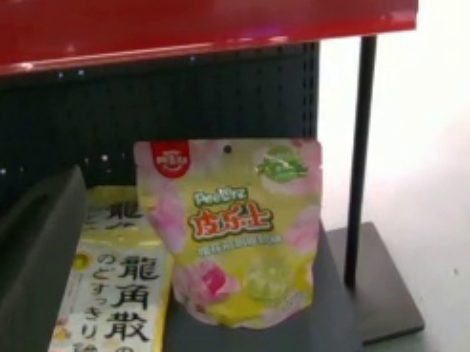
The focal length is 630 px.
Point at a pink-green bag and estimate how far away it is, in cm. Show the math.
Pixel: (235, 230)
Edge pixels: (157, 233), (320, 233)
Apparent size = 320 - 157 = 163 px
Physical size: about 15.5 cm
Distance = focal length * physical size / apparent size = 630 * 15.5 / 163 = 59.9 cm
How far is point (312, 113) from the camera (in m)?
0.782
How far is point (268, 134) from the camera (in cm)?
79.2
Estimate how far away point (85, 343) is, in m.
0.627
